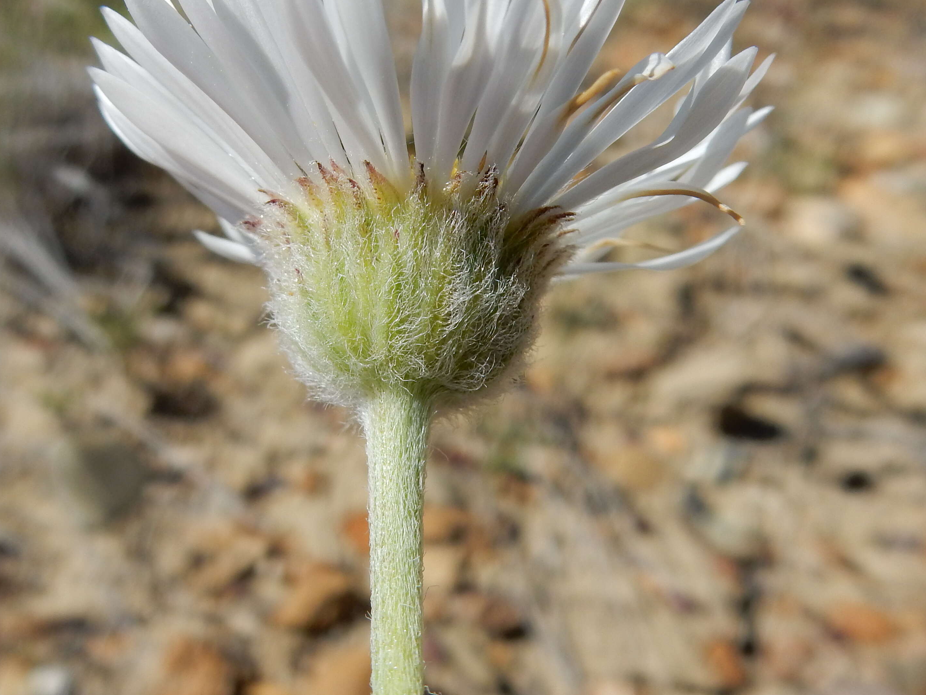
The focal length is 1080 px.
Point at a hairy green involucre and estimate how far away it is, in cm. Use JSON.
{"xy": [406, 283], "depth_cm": 5.6}
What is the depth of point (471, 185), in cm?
5.7
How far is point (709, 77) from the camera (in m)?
0.056
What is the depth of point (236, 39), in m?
0.055
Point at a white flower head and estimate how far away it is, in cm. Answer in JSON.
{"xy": [473, 153], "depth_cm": 5.7}
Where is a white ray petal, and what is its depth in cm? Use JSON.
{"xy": [361, 22], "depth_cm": 5.3}
